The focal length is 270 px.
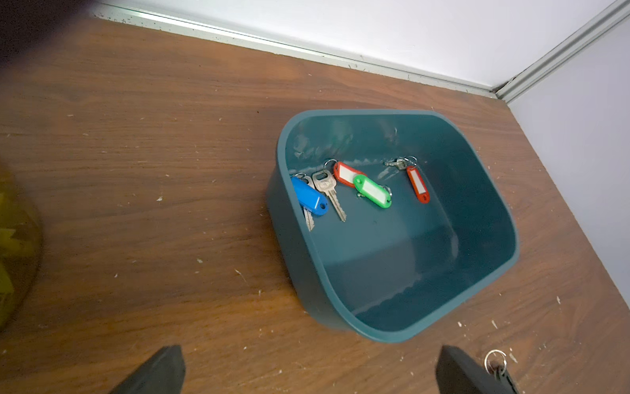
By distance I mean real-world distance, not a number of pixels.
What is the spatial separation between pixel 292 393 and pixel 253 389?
0.095 feet

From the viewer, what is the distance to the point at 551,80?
0.592 meters

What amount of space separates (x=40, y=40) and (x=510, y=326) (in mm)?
537

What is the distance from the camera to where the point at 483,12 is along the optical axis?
1.416ft

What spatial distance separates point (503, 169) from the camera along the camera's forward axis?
0.500m

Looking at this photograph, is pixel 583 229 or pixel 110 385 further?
pixel 583 229

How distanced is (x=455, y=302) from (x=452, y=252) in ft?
0.455

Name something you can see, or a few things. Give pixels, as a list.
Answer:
- box (296, 260)

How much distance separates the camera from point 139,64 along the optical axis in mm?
238

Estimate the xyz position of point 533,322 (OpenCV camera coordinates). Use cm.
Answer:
(28.0, 15.1, 35.3)

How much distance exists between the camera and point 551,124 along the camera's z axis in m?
0.597

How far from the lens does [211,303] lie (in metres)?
0.185

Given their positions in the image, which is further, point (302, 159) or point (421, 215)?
point (421, 215)

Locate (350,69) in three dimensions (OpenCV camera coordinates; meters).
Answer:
(0.052, -0.176, 0.399)

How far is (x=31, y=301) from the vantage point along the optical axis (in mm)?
142

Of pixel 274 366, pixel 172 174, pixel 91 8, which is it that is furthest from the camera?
pixel 91 8

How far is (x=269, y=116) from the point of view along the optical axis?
285 millimetres

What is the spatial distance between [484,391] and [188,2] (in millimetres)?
381
